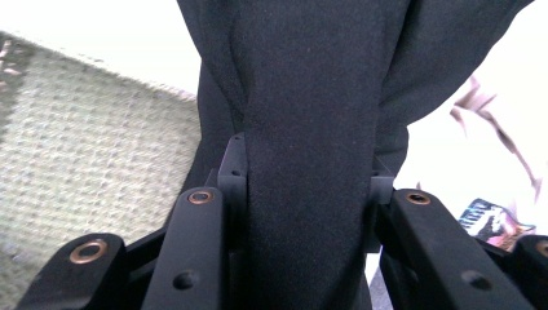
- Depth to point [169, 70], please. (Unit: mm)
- approx. 333 mm
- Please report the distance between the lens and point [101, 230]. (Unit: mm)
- approx. 335 mm
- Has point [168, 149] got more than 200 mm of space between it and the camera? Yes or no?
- yes
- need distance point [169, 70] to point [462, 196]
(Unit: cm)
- approx. 38.8 cm
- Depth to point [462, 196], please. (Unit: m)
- approx. 0.345 m
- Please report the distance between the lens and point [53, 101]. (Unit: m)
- approx. 0.343 m
